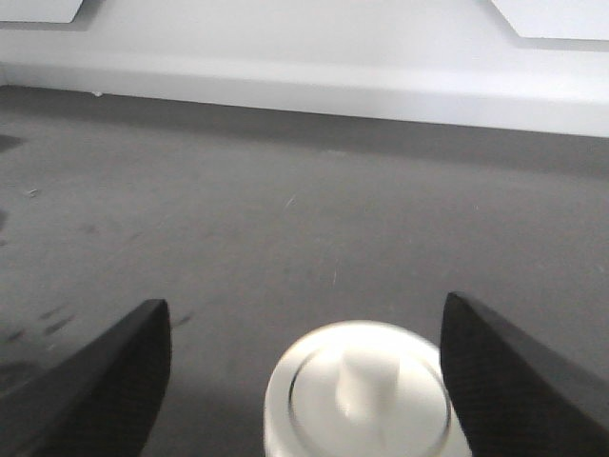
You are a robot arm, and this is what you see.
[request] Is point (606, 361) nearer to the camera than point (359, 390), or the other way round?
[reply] point (359, 390)
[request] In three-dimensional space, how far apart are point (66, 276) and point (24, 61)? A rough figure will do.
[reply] 747 mm
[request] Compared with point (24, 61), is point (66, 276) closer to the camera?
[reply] yes
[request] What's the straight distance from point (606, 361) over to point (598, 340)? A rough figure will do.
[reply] 20 mm
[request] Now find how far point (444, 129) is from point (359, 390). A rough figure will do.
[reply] 586 mm
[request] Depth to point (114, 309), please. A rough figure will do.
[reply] 351 mm
